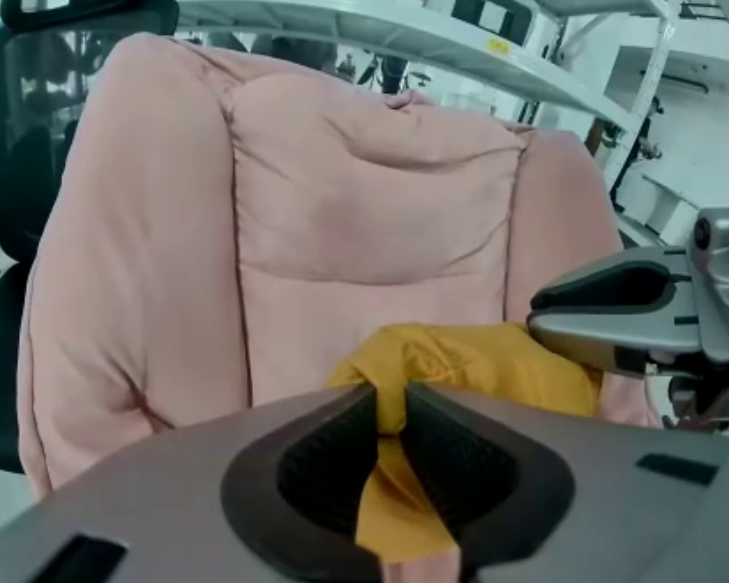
### What distance is the white metal shelf rack seen at [355, 15] from the camera at? I need it in cm. A rough figure will do. Tell me briefly.
Looks like 37 cm.

### For this image, determine the depth of the surface at [579, 313]. I need it in cm. A rough figure will do. Tell me briefly.
13 cm from the camera.

### Give the range difference of the surface at [549, 75] relative to the surface at [165, 375]. I need it in cm. A rough figure will do. Tell me briefly.
Approximately 25 cm.

### Distance of the surface at [533, 112] from the lens? I need it in cm. A rough figure will do. Tell me briefly.
Estimated at 95 cm.

### Which has the larger depth value, the surface at [405, 48] or the surface at [202, 212]? Answer in a sentence.
The surface at [405, 48] lies farther out.

### how far away is the surface at [239, 90] from the camera in this shot
I need it in cm. A rough figure will do. Tell me briefly.
Depth: 20 cm.

### How far apart are the surface at [405, 48] and the white metal shelf rack seen at [355, 15] in real space, point to point? I need it in cm. A rough figure will do. Tell me briefly.
Around 51 cm.

